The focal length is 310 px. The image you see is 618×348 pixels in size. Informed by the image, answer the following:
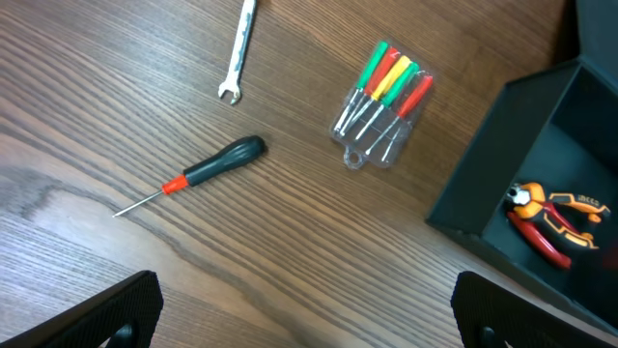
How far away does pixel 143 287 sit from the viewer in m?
0.086

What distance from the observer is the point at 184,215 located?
11.46 inches

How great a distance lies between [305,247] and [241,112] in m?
0.145

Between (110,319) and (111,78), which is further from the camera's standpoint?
(111,78)

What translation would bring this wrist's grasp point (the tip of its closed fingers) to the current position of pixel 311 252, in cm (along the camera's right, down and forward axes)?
(0.3, 4.4, 21.8)

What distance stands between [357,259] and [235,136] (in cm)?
17.3

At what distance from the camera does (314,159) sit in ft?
1.018

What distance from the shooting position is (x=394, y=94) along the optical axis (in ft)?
1.013

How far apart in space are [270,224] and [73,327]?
0.802 ft

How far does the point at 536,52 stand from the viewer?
34.9 centimetres

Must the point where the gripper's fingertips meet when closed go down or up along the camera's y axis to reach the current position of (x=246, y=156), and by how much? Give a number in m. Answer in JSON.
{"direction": "up", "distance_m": 0.051}

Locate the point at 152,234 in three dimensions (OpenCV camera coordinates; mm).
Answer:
(-145, 54, 287)

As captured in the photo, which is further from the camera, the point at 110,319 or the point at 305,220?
the point at 305,220

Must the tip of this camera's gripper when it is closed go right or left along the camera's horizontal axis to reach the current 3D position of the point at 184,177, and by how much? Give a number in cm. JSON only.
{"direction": "left", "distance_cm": 10.9}

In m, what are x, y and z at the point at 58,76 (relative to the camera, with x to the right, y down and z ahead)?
(-0.218, -0.085, 0.269)

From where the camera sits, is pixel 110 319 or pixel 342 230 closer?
pixel 110 319

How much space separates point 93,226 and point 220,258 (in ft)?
0.380

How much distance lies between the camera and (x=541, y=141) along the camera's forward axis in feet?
1.160

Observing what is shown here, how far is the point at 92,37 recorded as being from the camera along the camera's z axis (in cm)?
27.2

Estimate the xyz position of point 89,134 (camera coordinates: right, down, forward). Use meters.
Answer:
(-0.195, -0.036, 0.275)

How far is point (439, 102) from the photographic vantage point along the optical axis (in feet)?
1.086

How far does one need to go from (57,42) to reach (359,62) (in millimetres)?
272

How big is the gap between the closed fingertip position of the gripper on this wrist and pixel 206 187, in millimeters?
221

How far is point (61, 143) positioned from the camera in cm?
27.1

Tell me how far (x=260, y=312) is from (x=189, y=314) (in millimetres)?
66
